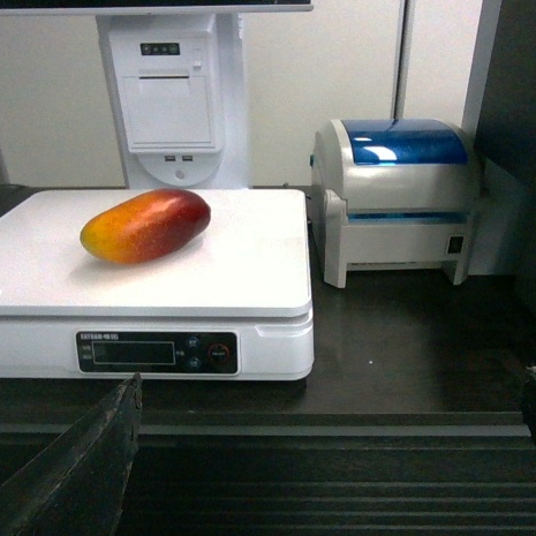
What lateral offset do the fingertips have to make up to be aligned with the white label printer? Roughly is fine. right 103 mm
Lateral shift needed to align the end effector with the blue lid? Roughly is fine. right 95 mm
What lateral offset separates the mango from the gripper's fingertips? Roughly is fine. left 131 mm
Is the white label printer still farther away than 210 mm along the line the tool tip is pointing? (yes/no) yes
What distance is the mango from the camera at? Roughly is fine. 404 mm
